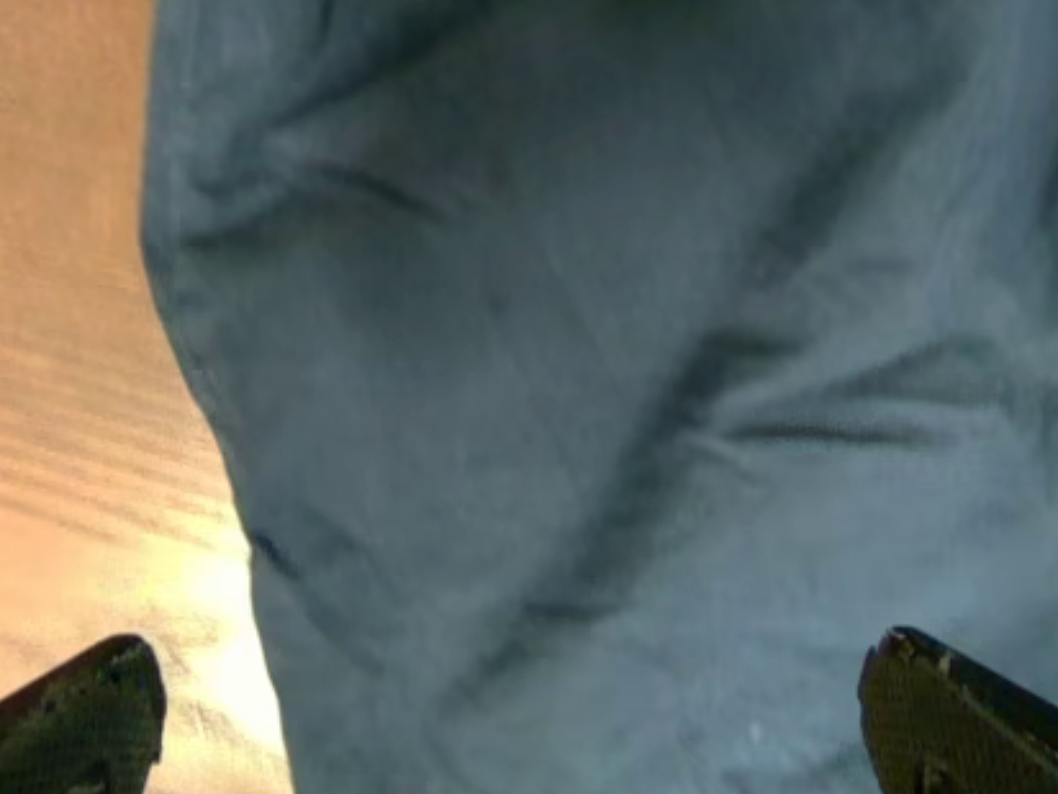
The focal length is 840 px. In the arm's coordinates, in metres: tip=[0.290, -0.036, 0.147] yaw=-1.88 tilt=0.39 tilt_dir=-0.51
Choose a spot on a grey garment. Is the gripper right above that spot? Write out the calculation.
Grey garment: at (733, 343)
Going straight down, the gripper lands at: (467, 453)
Error right in the picture ~ 0.079 m
Error up in the picture ~ 0.034 m
Picture right, in the arm's axes = (cos(yaw), sin(yaw)) = (cos(-1.88), sin(-1.88)) = (-0.304, -0.953)
Picture up, in the arm's axes = (-sin(yaw), cos(yaw)) = (0.953, -0.304)
Move = error right * picture right + error up * picture up = 0.079 * (-0.304, -0.953) + 0.034 * (0.953, -0.304) = (0.008, -0.086) m
Goal = tip + move = (0.290, -0.036) + (0.008, -0.086) = (0.298, -0.122) m
Distance to move = sqrt(0.008**2 + (-0.086)**2) = 0.086 m
Lined up (within 0.02 m)? 0.086 >= 0.02, so no
